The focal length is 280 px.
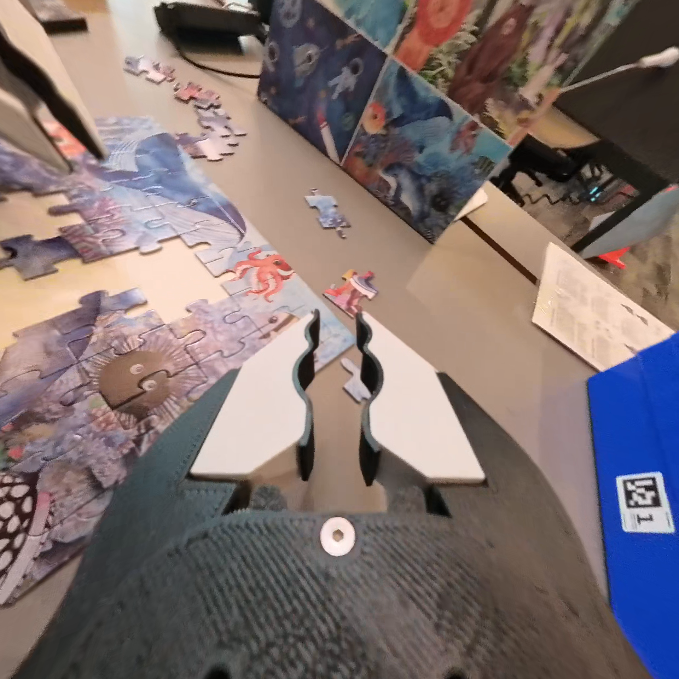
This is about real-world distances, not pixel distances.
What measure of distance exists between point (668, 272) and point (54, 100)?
4.172m

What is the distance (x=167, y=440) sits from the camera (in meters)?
0.071

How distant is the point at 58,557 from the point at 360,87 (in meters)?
0.428

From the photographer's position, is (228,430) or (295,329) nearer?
(228,430)

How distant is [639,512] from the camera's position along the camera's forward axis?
0.201 m

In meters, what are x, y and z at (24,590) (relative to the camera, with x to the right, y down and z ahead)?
(-0.126, 0.100, 0.114)

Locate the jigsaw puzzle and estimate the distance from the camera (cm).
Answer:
(139, 352), 17.1 cm

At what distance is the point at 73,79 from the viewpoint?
27.0cm

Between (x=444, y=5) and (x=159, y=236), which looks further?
(x=444, y=5)

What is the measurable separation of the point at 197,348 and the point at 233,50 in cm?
49.0

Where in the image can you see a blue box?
[639,455]

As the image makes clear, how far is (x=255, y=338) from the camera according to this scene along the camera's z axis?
0.660ft

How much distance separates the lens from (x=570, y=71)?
8.67 inches

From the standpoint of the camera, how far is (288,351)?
102mm

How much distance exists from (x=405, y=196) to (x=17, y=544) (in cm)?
39.0

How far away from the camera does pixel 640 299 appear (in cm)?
217.7

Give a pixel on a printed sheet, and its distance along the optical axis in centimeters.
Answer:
[595,312], 38.7 centimeters

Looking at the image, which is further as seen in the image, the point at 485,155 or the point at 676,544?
the point at 485,155

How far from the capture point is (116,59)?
12.16 inches

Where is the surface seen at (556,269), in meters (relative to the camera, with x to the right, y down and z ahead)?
(0.312, -0.100, 0.409)

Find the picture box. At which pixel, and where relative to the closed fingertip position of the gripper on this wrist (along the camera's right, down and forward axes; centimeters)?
(386, 121), offset (5.0, -21.9, 15.3)
